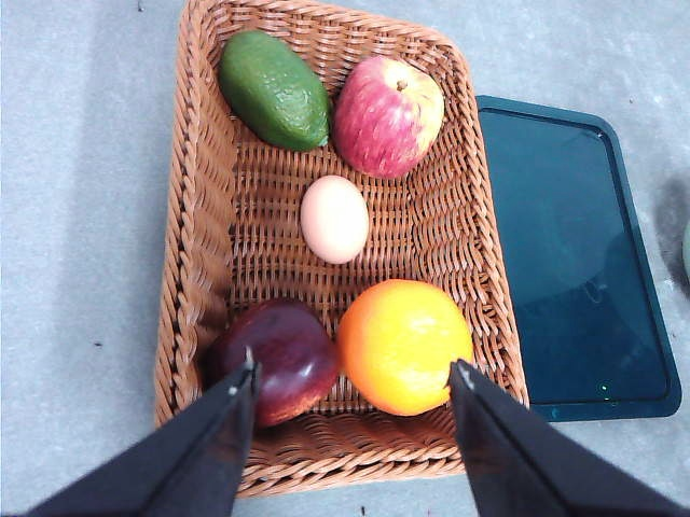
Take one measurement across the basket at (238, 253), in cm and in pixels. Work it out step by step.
Real span ≈ 19.9 cm
Edges: (168, 213), (490, 194)
Apparent span = sqrt((490 - 168)^2 + (213 - 194)^2) = 323 px
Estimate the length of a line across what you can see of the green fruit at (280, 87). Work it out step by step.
Real span ≈ 5.5 cm
Edges: (245, 123), (305, 63)
Apparent span = sqrt((305 - 245)^2 + (123 - 63)^2) = 85 px
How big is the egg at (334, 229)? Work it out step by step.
Real span ≈ 5.6 cm
Edges: (334, 176), (334, 263)
Apparent span = 263 - 176 = 87 px
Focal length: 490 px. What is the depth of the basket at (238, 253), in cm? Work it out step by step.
Distance = focal length * real span / apparent span = 490 * 19.9 / 323 = 30.2 cm
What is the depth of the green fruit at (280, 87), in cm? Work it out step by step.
Distance = focal length * real span / apparent span = 490 * 5.5 / 85 = 31.7 cm
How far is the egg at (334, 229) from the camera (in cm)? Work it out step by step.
Distance = focal length * real span / apparent span = 490 * 5.6 / 87 = 31.5 cm
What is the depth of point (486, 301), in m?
0.303
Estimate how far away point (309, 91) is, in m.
0.309
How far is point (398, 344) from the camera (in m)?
0.260
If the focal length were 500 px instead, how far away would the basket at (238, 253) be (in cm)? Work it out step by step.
Distance = focal length * real span / apparent span = 500 * 19.9 / 323 = 30.8 cm
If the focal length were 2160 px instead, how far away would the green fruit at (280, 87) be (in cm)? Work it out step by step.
Distance = focal length * real span / apparent span = 2160 * 5.5 / 85 = 139.8 cm
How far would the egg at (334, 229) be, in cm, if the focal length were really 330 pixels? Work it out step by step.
Distance = focal length * real span / apparent span = 330 * 5.6 / 87 = 21.2 cm
